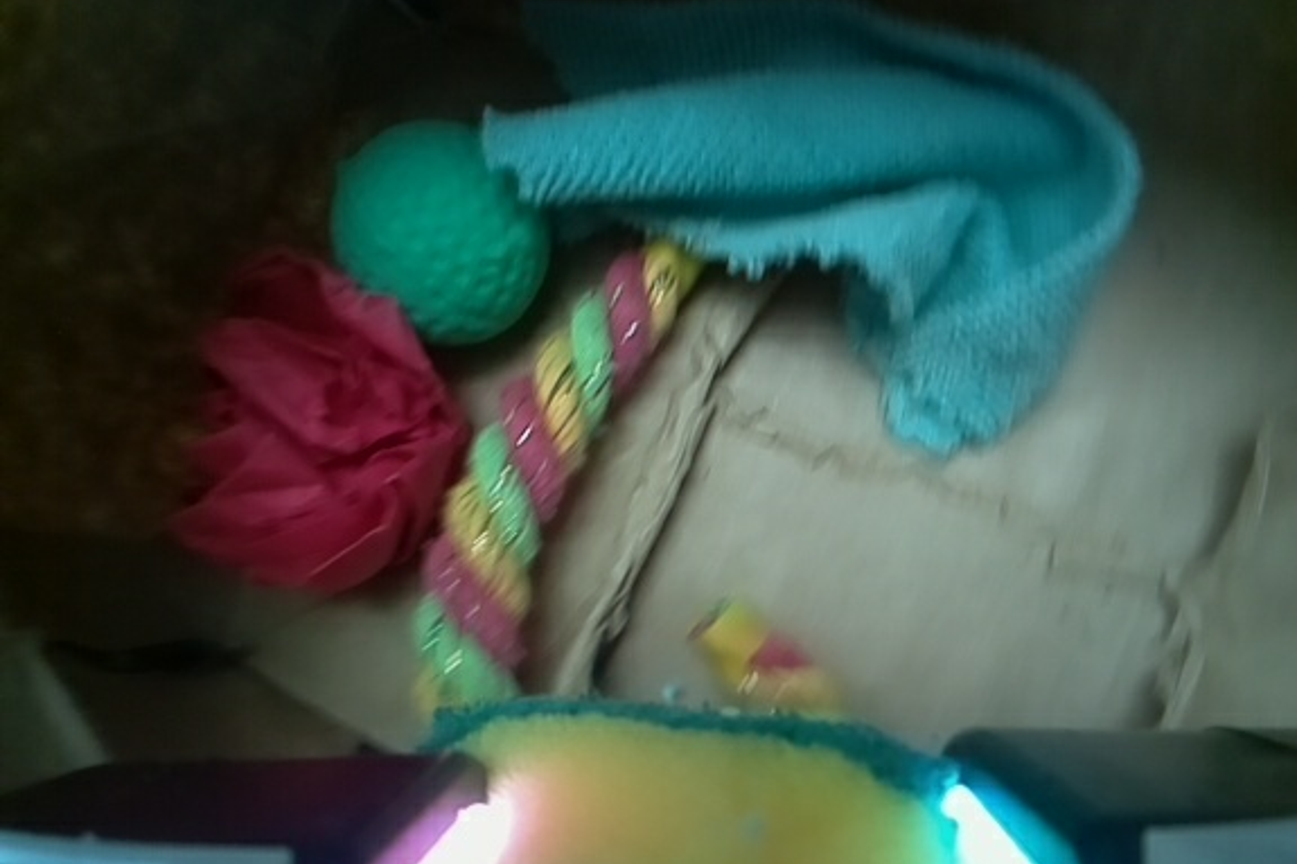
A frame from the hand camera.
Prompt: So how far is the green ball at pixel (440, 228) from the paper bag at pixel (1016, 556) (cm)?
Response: around 12.2 centimetres

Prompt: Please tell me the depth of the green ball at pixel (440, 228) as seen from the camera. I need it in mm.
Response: around 123 millimetres

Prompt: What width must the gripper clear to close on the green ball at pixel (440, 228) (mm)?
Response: around 39 millimetres

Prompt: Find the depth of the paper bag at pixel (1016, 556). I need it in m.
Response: around 0.146 metres

